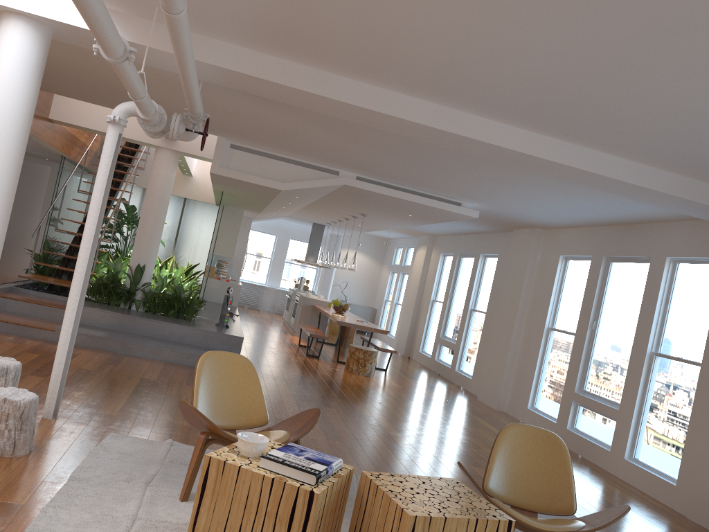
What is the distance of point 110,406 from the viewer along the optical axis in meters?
4.87

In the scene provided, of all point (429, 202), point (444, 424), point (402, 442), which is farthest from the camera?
point (429, 202)

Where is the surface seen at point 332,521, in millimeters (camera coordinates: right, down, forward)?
(-100, 1166, 2807)

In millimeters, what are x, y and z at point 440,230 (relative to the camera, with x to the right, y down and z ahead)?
(1680, -701, 12066)

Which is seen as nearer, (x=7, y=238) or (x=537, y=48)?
(x=537, y=48)

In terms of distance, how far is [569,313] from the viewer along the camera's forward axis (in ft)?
26.4

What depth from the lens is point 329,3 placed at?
3.24 metres

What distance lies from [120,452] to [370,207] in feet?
20.1

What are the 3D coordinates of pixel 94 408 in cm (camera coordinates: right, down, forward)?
(-201, 110, 474)

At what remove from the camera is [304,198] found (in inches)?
365

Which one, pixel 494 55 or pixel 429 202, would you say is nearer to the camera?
pixel 494 55

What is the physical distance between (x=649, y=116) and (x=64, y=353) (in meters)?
4.18

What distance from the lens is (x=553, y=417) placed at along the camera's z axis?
25.5ft

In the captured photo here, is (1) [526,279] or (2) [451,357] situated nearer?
(1) [526,279]

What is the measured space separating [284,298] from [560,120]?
1358 centimetres

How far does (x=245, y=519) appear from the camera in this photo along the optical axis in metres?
2.61

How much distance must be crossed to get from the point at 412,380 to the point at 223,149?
191 inches

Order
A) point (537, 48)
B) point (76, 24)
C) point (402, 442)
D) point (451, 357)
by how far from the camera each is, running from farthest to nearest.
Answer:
point (451, 357), point (402, 442), point (76, 24), point (537, 48)

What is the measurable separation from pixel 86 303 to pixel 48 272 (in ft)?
4.51

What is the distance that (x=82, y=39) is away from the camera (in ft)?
14.0

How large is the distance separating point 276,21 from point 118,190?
7.40 m

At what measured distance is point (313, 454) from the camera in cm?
287

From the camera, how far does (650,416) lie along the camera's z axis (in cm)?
619
